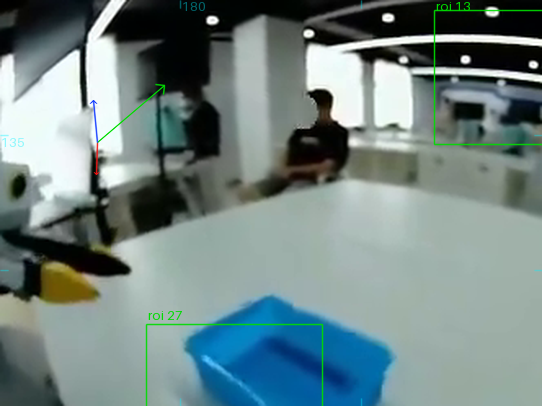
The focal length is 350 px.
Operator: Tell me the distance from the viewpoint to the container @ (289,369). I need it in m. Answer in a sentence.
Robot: The container @ (289,369) sits about 0.3 m away.
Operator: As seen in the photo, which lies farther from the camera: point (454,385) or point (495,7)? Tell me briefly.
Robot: Point (495,7), by depth.
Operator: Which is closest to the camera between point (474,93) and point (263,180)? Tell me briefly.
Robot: Point (263,180).
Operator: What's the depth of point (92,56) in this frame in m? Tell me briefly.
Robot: Approximately 3.6 m.
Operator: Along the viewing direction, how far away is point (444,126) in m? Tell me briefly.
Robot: Maybe 4.9 m.
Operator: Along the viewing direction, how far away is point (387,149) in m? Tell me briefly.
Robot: Roughly 3.2 m.
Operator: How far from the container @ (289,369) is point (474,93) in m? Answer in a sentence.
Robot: It comes to 5.6 m.
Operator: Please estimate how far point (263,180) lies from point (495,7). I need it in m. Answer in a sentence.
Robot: I get 3.2 m.
